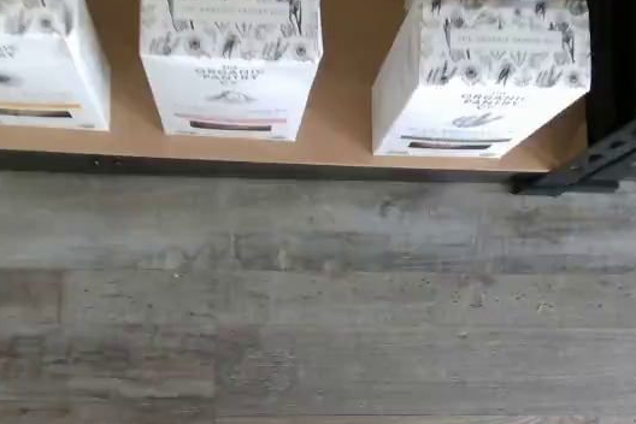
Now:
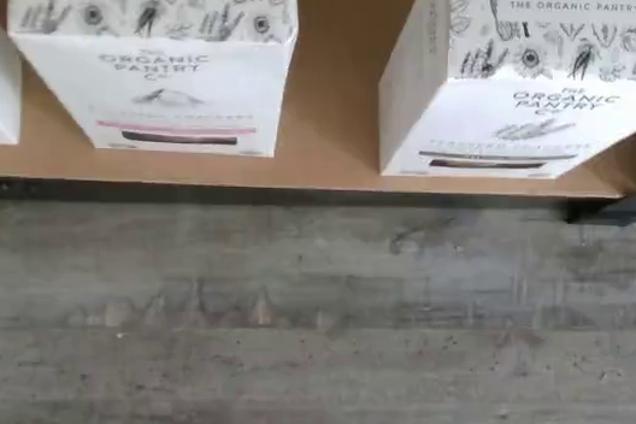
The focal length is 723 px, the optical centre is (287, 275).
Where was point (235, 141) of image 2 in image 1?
[270, 128]
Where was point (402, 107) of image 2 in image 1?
[389, 104]
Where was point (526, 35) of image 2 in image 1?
[468, 58]
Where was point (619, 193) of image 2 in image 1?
[547, 168]
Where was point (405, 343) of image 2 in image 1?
[390, 283]
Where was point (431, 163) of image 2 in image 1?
[410, 145]
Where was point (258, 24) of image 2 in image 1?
[299, 50]
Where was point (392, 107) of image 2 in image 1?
[382, 104]
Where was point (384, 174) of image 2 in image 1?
[376, 154]
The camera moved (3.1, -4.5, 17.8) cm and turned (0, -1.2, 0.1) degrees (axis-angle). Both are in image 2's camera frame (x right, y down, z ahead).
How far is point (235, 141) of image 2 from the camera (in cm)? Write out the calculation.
Same point in image 1: (270, 128)
Lens distortion: small
With the camera's turn undone = (270, 128) rotated by (0, 1.2, -0.1) degrees = (285, 128)
Parallax in x = 285 − 235 = 50 px
Pixels from centre = 285 − 287 = -2 px
Depth = (focal length × move right − pixels from centre × move ahead) / parallax = (723 × 3.1 − (-2) × 17.8) / 50 = (2241.3 − (-35.6)) / 50 = 2276.9 / 50 = 45.5 cm
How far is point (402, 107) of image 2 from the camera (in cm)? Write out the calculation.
Same point in image 1: (389, 104)
Lens distortion: small
With the camera's turn undone = (389, 104) rotated by (0, 1.2, -0.1) degrees = (404, 103)
Parallax in y = 103 − 107 = -4 px, too small to triangulate
Depth ≈ 40.9 cm
